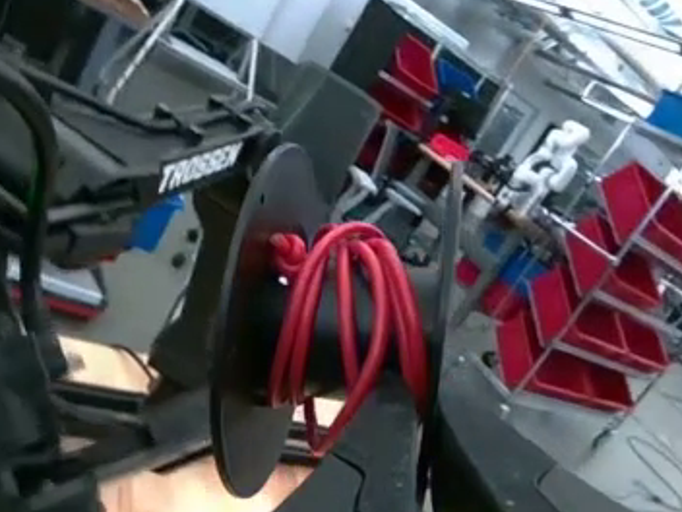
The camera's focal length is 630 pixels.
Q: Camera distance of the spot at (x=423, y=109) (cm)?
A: 494.8 centimetres.
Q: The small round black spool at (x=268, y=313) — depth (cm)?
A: 12.6 centimetres.
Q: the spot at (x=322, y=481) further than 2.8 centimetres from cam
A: Yes.
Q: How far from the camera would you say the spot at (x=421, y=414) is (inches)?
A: 3.6 inches.
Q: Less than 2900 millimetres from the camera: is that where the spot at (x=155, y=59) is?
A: No.
